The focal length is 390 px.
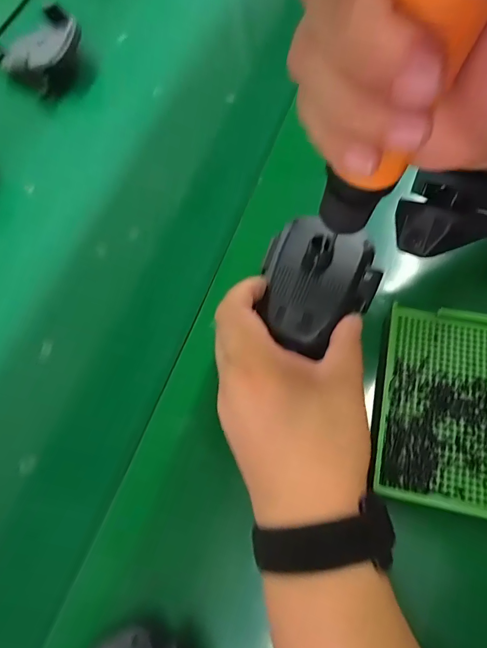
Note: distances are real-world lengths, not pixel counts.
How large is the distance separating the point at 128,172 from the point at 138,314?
0.15 m

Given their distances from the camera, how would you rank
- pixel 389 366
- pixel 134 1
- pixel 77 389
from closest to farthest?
pixel 389 366, pixel 77 389, pixel 134 1

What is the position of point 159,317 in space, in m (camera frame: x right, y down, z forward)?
(-0.087, -0.007, 0.419)

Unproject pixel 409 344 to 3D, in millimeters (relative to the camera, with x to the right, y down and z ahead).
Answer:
(127, 16, 293)

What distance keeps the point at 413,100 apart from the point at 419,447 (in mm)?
225

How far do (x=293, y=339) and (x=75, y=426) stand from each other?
222 mm

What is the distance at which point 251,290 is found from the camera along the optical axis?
251 mm

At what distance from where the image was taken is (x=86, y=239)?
0.41m

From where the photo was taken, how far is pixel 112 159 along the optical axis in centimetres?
42.9

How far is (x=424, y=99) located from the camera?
115 mm

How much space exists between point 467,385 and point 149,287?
0.31 metres

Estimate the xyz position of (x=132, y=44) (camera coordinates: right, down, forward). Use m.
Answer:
(-0.136, -0.347, 0.494)

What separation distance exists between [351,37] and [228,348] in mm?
157

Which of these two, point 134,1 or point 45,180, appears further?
point 134,1

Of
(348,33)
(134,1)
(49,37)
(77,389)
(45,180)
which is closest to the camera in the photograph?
(348,33)

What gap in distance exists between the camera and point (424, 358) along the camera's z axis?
0.944ft

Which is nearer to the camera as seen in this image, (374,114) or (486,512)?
(374,114)

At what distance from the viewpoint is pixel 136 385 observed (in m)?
0.39

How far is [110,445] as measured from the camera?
36.2 centimetres

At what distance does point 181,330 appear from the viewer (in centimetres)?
42.2

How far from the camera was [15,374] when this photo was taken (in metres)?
0.37

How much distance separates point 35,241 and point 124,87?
0.709 ft

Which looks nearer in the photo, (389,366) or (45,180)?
(389,366)
